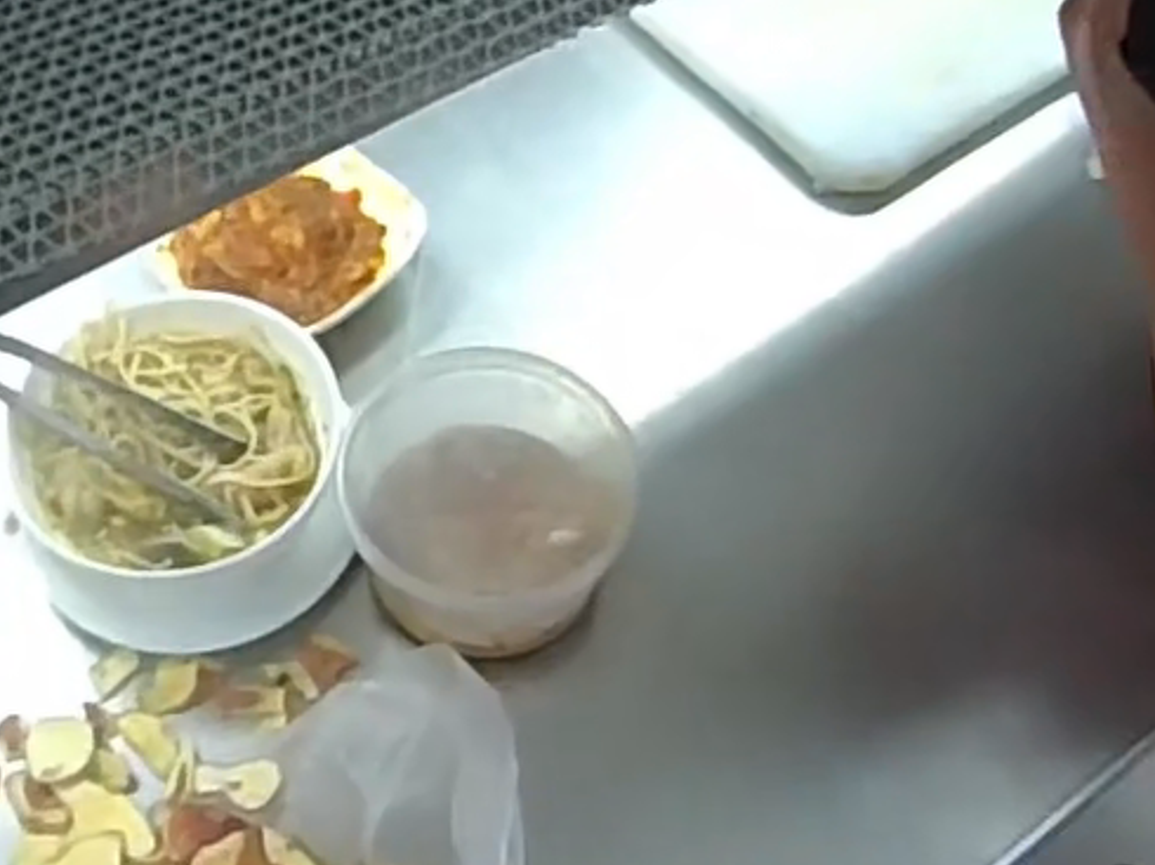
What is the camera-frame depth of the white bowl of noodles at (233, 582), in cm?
74.4
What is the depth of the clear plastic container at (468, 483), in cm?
74.1
